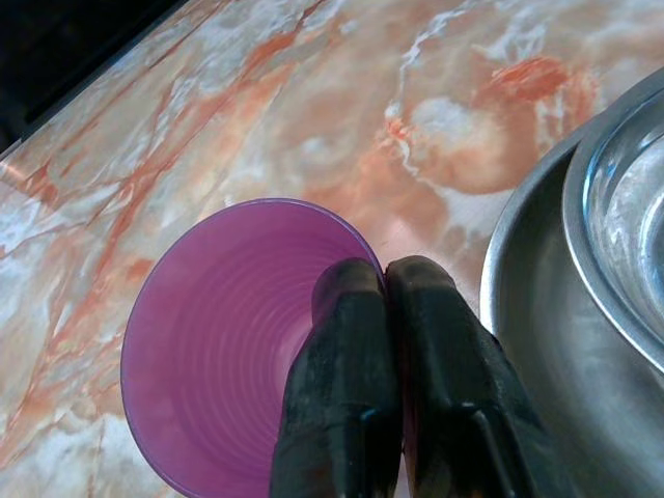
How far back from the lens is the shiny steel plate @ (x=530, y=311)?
I'd estimate 15.9 centimeters.
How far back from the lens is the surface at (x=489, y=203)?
I'd estimate 21.3 centimeters.
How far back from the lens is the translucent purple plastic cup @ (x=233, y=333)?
I'd estimate 15.1 centimeters.
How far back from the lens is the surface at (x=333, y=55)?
I'd estimate 36.6 centimeters.
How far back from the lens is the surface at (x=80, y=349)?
I'd estimate 30.4 centimeters.
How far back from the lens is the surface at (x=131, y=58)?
I'd estimate 62.8 centimeters.
